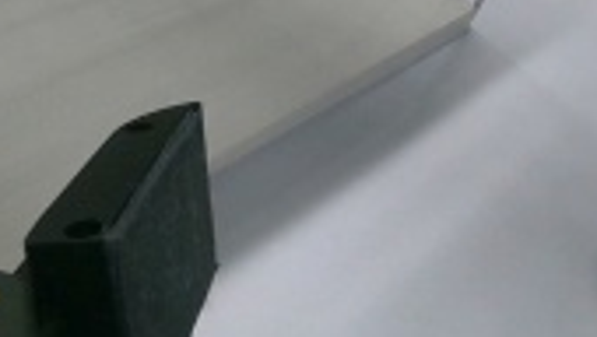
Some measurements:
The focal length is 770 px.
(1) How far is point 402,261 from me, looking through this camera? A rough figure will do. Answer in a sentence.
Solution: I'd say 12 inches.
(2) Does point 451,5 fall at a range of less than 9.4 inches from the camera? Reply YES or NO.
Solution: NO
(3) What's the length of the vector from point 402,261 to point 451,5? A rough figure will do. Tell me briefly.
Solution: About 7 inches.
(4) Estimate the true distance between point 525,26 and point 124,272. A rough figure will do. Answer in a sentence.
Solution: They're about 16 inches apart.
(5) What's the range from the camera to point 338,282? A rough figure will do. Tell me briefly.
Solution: Estimated at 12 inches.
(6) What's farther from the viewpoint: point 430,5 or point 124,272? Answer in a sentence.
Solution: Point 430,5 is further.
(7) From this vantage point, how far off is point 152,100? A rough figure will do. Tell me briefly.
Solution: 13 inches or so.
